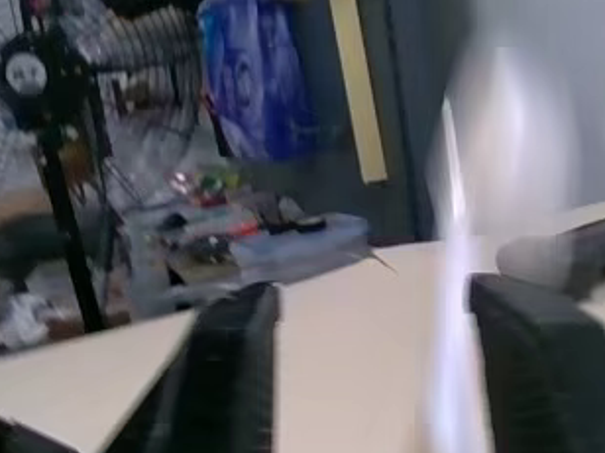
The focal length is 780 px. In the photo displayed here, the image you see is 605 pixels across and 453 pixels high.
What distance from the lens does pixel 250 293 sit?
90 millimetres

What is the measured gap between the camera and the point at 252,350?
2.91 inches

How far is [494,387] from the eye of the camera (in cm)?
8.2

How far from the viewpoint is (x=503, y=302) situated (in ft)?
0.28
